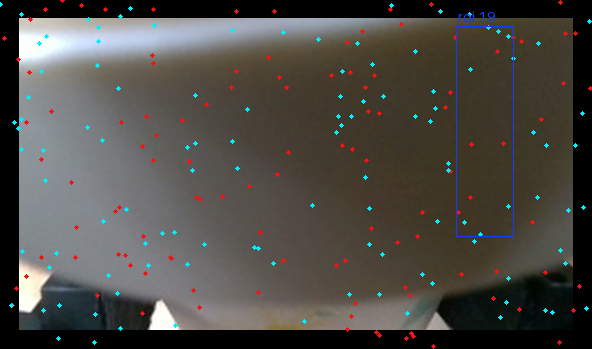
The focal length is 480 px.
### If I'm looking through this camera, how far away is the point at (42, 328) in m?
0.062 metres.

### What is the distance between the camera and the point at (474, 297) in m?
0.086 metres.

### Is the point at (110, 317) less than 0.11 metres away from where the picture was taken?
Yes.

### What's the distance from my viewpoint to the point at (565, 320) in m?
0.072 metres.

